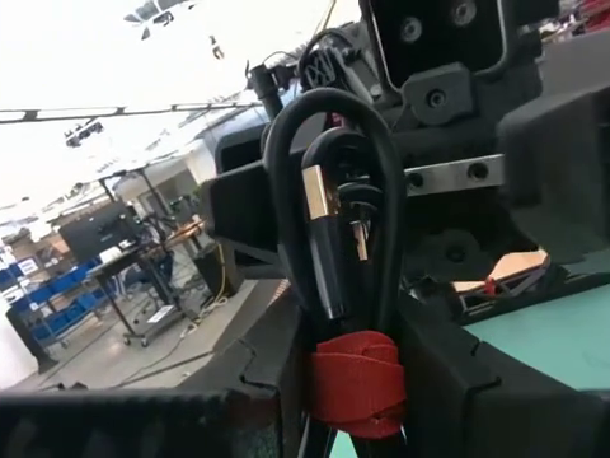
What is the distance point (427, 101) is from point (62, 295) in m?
5.071

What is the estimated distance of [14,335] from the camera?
421.5 centimetres

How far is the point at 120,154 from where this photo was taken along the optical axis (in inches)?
192.59

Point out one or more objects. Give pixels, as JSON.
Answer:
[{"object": "red-and-black USB-C cable", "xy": [337, 218]}]

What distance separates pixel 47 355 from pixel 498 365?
17.123 ft

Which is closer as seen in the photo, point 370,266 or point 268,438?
point 268,438

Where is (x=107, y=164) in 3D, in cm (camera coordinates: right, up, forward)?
(-233.0, 75.6, 486.6)

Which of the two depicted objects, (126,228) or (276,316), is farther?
(126,228)

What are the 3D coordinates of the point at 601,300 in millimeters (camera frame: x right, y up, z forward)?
(354, -86, 481)

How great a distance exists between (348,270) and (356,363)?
0.020 meters

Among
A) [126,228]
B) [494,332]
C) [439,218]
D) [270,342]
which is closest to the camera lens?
[270,342]

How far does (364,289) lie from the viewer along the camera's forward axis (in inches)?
3.65

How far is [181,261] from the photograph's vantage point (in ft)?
13.747

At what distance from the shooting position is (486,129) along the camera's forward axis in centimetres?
14.7

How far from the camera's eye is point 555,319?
1.596ft

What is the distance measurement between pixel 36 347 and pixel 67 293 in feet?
2.037

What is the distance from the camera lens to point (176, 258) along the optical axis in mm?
4178

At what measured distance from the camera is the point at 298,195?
0.098 meters
